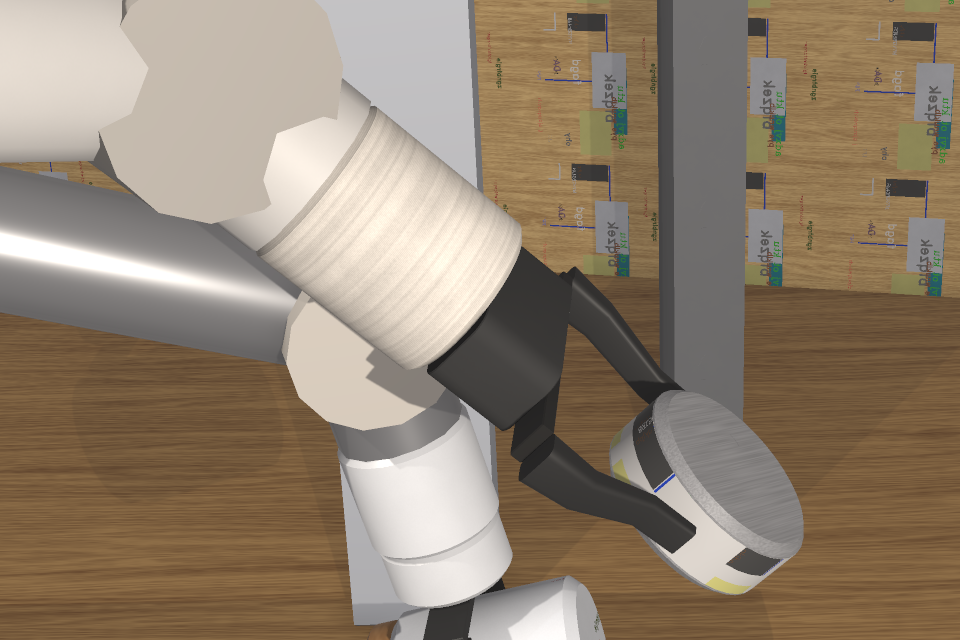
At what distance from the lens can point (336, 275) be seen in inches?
28.14

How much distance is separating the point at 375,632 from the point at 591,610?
0.122 meters

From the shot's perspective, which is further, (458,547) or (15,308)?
(458,547)

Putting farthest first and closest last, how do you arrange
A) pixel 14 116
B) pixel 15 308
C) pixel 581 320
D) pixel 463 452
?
1. pixel 463 452
2. pixel 15 308
3. pixel 581 320
4. pixel 14 116

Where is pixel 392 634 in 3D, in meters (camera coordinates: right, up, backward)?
(-0.049, -0.175, -1.060)

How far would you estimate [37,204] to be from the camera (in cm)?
88.9

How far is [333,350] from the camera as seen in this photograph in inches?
36.87

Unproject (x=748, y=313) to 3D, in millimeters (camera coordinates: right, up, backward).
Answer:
(491, 12, -3486)

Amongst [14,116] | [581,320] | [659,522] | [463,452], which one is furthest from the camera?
[463,452]

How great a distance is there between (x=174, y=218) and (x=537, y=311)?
0.248 metres

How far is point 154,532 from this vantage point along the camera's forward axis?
9.423ft

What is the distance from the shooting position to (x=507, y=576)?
2.715 m

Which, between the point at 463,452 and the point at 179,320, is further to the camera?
the point at 463,452

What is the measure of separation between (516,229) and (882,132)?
9.129 ft

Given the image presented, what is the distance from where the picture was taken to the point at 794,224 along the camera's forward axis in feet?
11.584

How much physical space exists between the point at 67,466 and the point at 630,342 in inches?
93.79

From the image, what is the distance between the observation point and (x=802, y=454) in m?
2.997

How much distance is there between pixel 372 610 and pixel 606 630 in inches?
12.59

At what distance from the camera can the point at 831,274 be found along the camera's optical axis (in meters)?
3.553

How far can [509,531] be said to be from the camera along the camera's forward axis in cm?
282.7

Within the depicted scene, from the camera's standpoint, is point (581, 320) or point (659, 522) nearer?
point (659, 522)

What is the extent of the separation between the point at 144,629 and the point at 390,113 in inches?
32.84

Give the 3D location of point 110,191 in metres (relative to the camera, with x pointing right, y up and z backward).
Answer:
(-0.179, 0.062, -0.924)
